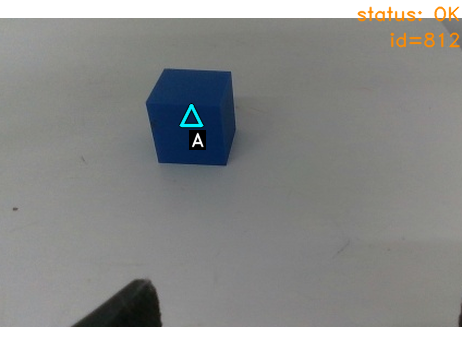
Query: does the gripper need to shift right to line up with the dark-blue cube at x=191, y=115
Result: Nope.
